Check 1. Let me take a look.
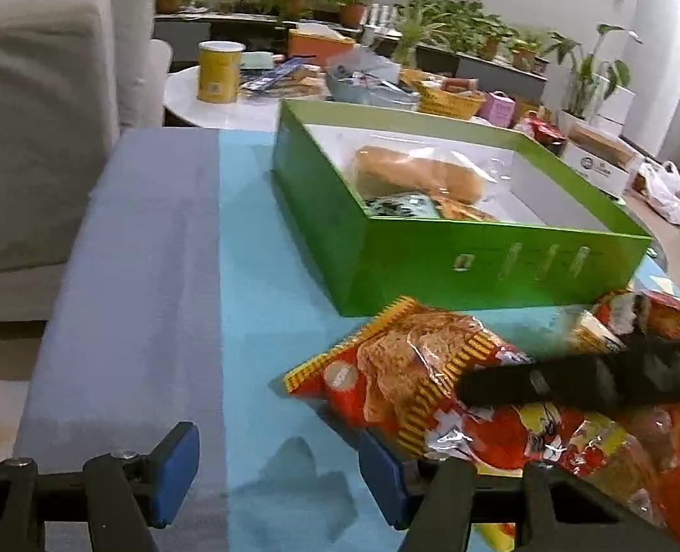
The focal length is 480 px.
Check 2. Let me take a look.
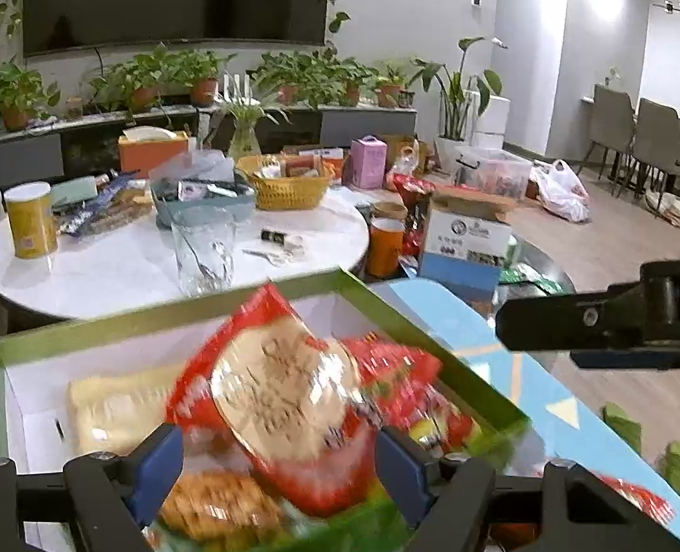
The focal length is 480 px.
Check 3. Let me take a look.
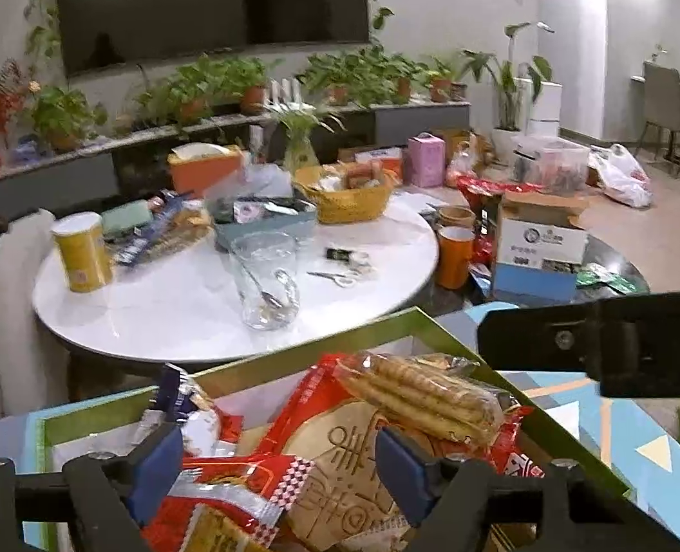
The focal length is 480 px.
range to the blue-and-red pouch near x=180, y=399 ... 10.3 inches
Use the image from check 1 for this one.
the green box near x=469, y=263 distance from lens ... 11.5 inches
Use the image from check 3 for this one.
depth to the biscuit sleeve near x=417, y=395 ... 8.9 inches
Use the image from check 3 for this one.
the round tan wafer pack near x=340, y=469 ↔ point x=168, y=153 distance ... 84.7 inches
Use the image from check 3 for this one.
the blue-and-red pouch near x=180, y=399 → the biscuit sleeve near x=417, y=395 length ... 5.4 inches
